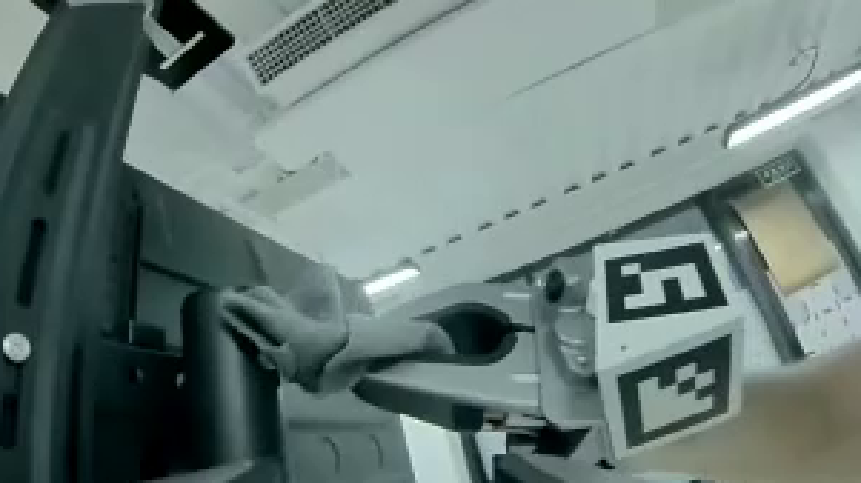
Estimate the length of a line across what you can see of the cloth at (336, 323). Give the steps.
True size: about 6.0 cm
Endpoints: (324, 268), (350, 386)
Apparent size = sqrt((350 - 324)^2 + (386 - 268)^2) = 121 px
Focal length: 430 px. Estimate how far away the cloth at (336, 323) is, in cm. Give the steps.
Depth = focal length * true size / apparent size = 430 * 6.0 / 121 = 21.3 cm
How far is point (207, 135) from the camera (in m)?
1.940
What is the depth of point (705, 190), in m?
3.228
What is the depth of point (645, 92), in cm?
235.3
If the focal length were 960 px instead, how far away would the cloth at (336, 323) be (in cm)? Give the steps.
Depth = focal length * true size / apparent size = 960 * 6.0 / 121 = 47.6 cm
